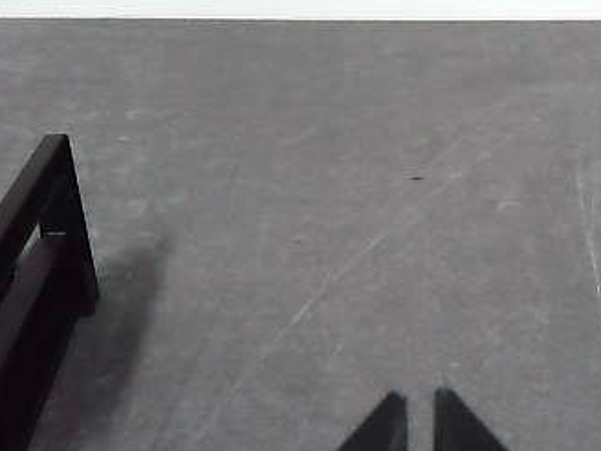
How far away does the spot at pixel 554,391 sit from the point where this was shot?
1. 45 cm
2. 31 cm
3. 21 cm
2. 31 cm
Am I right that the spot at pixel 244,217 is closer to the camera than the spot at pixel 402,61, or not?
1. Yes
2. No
1. Yes
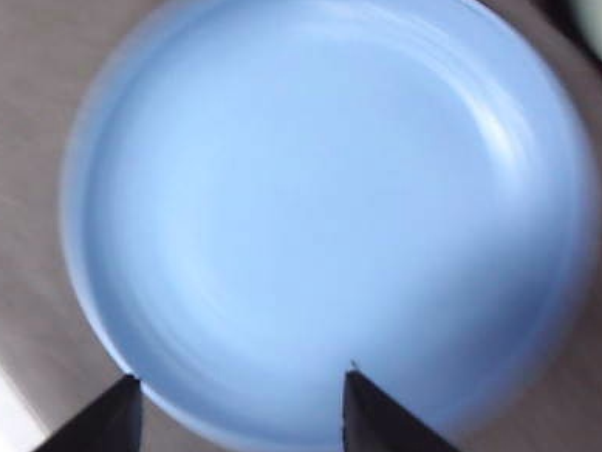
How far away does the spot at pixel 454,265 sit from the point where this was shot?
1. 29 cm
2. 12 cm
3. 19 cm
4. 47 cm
1. 29 cm
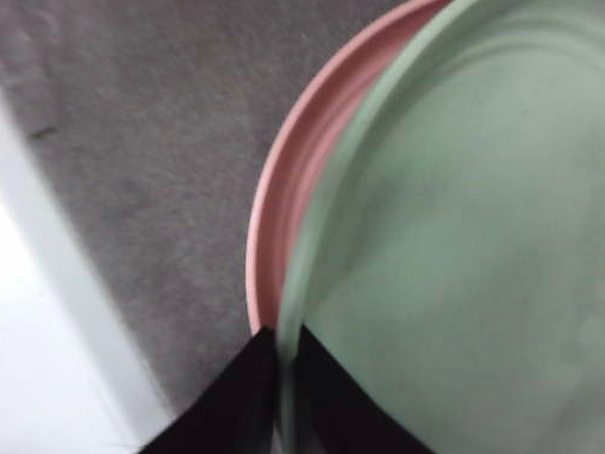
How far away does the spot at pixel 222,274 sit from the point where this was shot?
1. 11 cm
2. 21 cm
2. 21 cm
